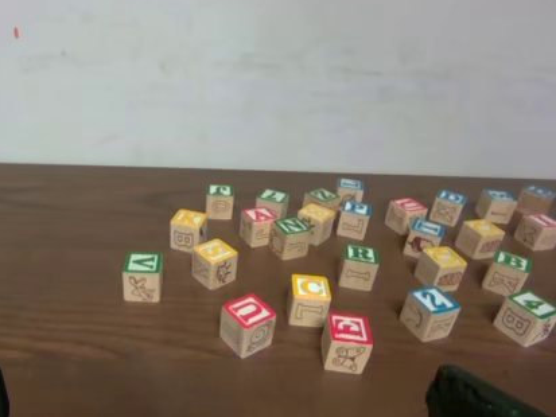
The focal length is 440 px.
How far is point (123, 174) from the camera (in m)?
0.59
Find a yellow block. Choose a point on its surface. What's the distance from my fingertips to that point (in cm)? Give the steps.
Where the fingertips would meet: at (210, 390), depth ~ 9.5 cm
Yellow block: at (311, 287), depth ~ 35.3 cm
Ahead = object depth - fingertip depth = 35.3 - 9.5 = 25.8 cm
Right of the fingertips ~ 7.9 cm
Down from the fingertips ~ 0.7 cm
Straight-line distance = sqrt(ahead**2 + right**2 + down**2) = sqrt(25.8**2 + 7.9**2 + 0.7**2) = 27.0 cm
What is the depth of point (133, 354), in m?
0.32
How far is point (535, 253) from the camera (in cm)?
47.1
